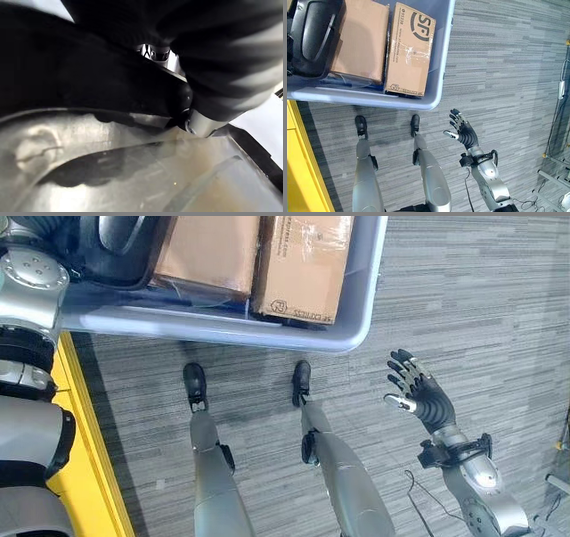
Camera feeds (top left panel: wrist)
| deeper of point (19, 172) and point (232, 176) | Point (232, 176) |
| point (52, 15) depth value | 2.6 inches |
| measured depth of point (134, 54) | 3.6 inches |
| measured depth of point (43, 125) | 3.5 inches |
